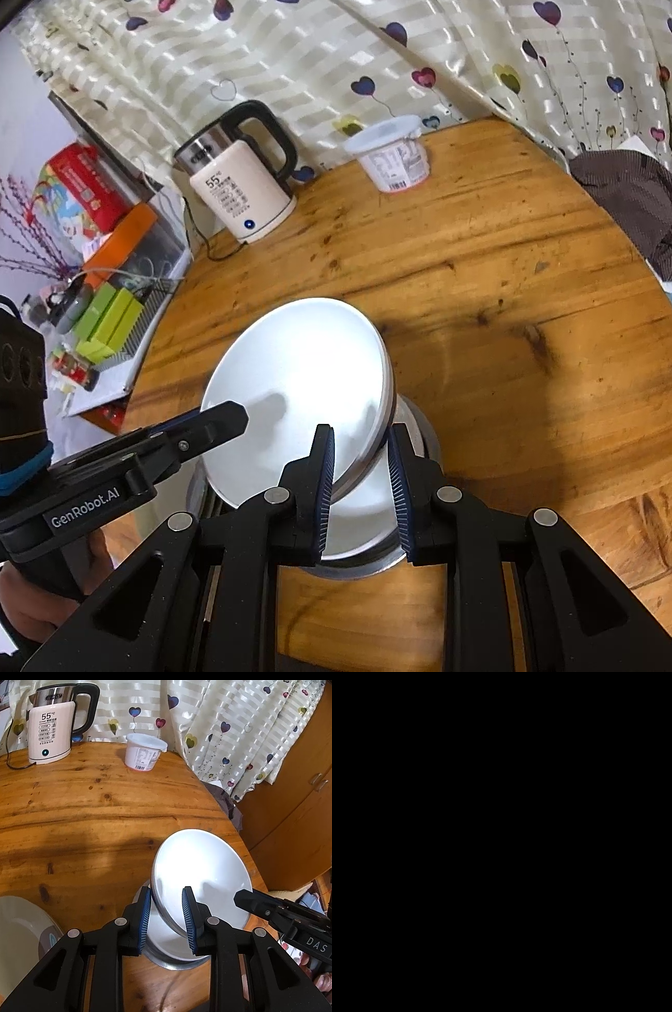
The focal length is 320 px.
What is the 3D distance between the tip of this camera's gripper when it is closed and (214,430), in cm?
7.3

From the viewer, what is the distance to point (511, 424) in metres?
0.181

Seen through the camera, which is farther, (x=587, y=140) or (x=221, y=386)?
(x=587, y=140)

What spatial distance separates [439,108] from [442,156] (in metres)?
0.209

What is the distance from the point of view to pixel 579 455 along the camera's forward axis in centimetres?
14.3

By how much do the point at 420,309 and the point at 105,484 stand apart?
0.867 ft

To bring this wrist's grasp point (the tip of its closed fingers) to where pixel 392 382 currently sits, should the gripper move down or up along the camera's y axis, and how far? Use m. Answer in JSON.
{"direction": "up", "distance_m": 0.024}

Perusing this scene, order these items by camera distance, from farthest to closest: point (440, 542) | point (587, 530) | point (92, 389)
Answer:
point (92, 389) → point (587, 530) → point (440, 542)

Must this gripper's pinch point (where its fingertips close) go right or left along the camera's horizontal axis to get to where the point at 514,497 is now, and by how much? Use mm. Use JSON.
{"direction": "right", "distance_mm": 99}

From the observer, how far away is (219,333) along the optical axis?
1.452ft

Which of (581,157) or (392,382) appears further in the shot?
(581,157)

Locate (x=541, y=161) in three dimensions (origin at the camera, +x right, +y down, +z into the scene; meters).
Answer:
(0.271, -0.243, 0.316)

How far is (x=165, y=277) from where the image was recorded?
31.21 inches

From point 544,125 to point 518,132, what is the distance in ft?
0.599

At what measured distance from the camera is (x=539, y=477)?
0.151 m

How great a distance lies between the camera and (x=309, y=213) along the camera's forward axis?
0.528 meters

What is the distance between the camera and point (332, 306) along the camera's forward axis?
159 millimetres

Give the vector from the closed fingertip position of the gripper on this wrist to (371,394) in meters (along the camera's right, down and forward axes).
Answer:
(0.008, -0.015, 0.022)

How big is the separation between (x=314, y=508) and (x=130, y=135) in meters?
0.834

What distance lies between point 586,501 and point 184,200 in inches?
32.80

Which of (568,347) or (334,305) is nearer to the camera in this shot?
(334,305)

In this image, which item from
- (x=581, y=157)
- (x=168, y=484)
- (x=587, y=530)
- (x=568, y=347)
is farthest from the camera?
(x=581, y=157)

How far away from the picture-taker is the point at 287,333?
0.182 meters

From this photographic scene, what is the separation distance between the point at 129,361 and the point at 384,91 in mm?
807

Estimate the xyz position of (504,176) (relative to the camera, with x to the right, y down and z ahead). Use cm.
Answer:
(21.3, -21.0, 33.2)

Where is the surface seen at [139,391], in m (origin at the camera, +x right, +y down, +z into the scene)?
(-0.372, 0.098, 0.507)

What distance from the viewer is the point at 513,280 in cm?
24.1
